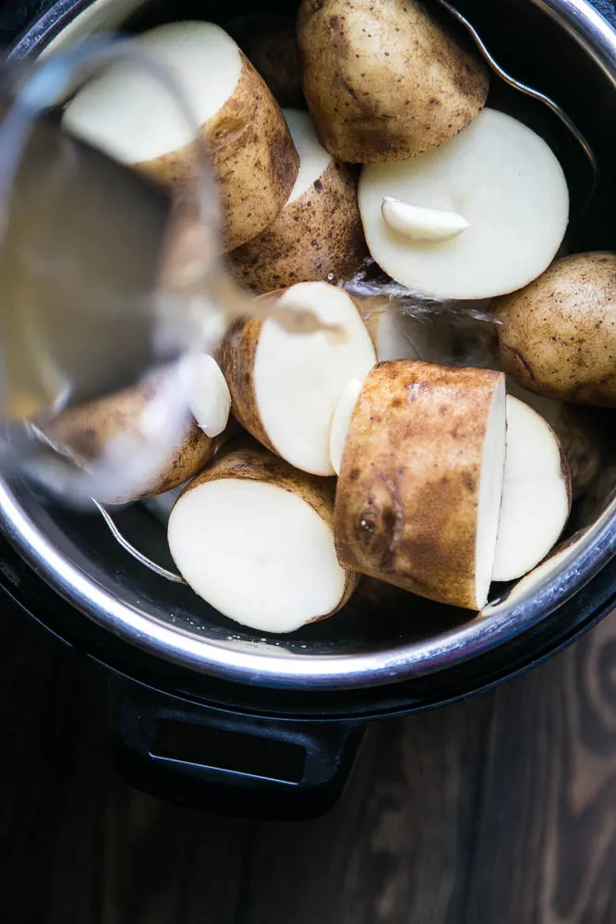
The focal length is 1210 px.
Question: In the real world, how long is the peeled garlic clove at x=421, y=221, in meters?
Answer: around 0.029 meters

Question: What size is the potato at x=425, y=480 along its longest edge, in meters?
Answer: around 0.071 meters

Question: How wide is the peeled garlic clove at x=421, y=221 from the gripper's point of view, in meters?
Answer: around 0.010 meters

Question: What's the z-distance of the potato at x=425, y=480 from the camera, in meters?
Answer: around 0.365 meters

